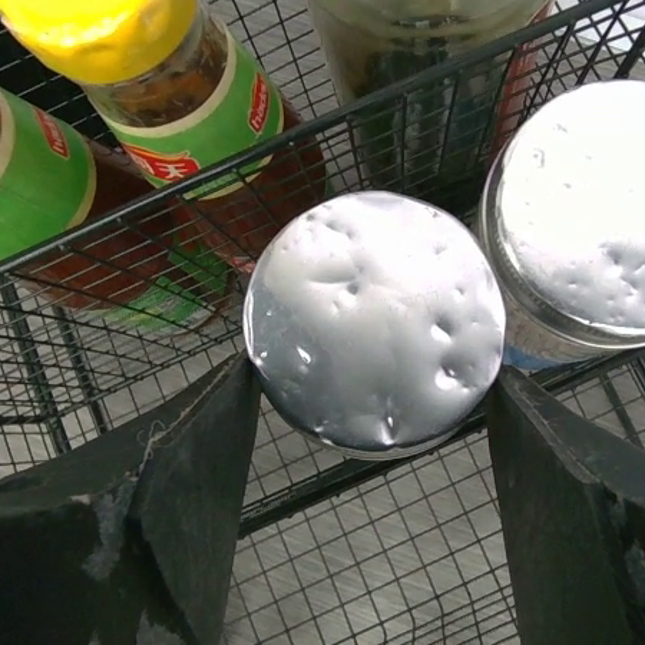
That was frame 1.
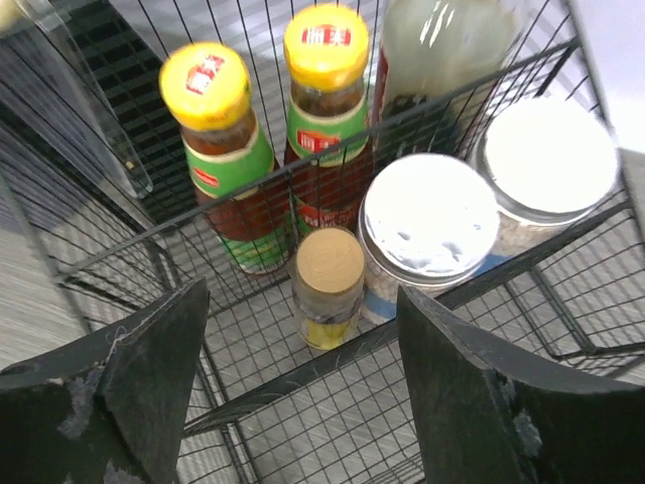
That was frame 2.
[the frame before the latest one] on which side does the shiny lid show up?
left
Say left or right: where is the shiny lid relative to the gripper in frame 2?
right
